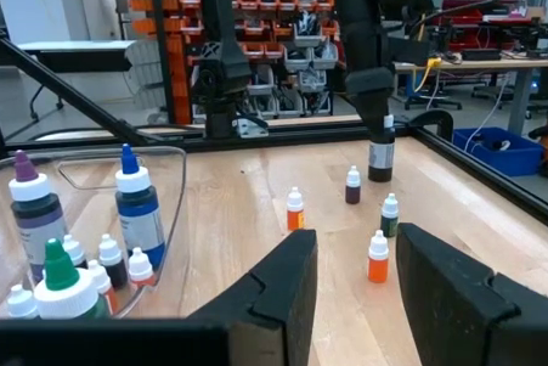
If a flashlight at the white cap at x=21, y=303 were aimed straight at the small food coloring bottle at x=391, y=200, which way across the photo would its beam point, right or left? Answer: Right
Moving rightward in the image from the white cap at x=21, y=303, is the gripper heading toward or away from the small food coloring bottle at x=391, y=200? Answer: Toward
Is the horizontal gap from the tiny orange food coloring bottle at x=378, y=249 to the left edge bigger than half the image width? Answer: Yes
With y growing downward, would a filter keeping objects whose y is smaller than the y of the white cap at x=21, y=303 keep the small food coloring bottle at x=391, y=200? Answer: Yes
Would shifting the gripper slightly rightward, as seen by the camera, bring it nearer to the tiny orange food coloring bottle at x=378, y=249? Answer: Yes
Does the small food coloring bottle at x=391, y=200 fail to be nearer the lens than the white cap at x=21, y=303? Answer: Yes
